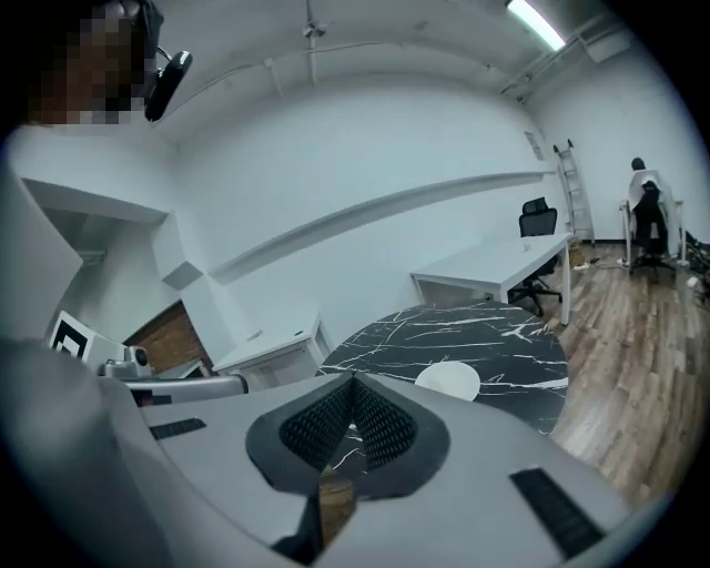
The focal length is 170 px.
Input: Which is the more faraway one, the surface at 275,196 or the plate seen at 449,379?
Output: surface at 275,196
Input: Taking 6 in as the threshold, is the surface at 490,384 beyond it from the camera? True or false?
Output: true
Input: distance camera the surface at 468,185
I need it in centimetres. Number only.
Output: 158.8
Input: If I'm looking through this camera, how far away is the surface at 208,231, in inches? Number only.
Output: 45.3
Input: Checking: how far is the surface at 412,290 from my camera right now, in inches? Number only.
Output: 62.7
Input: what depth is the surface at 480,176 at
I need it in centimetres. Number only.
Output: 150.6
